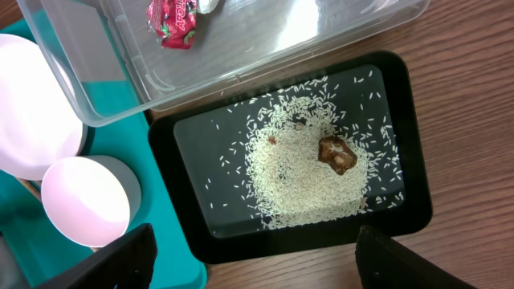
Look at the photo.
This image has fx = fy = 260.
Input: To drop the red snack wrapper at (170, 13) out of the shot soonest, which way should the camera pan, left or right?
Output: right
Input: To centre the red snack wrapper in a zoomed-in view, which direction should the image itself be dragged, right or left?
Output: right
